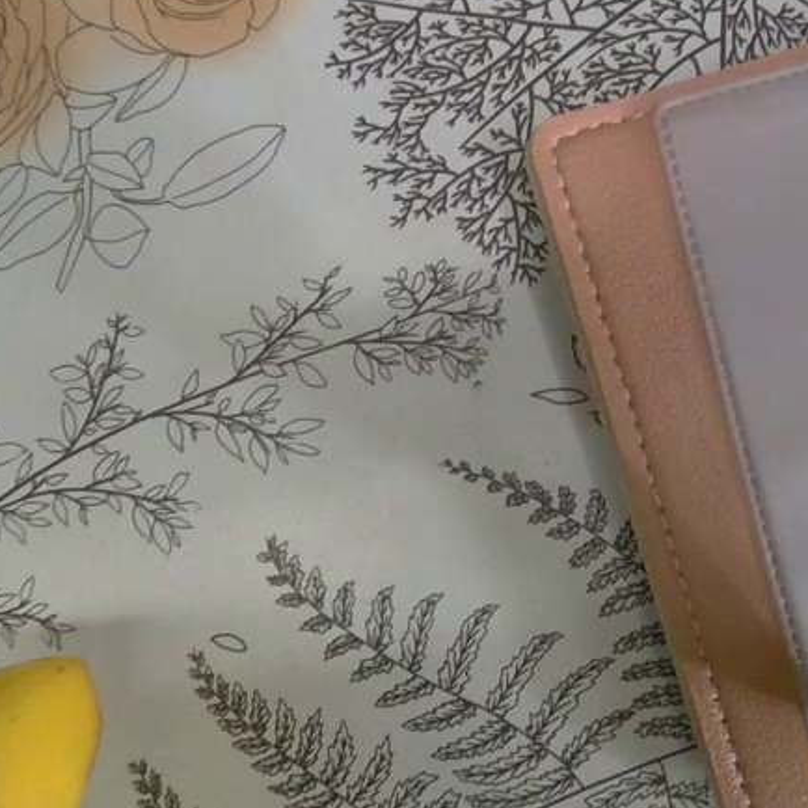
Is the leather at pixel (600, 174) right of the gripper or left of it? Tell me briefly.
Relative to the gripper, the leather at pixel (600, 174) is on the right.
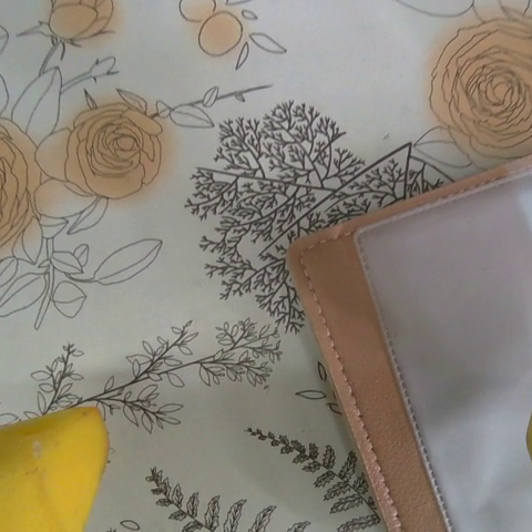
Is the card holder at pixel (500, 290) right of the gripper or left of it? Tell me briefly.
Relative to the gripper, the card holder at pixel (500, 290) is on the right.
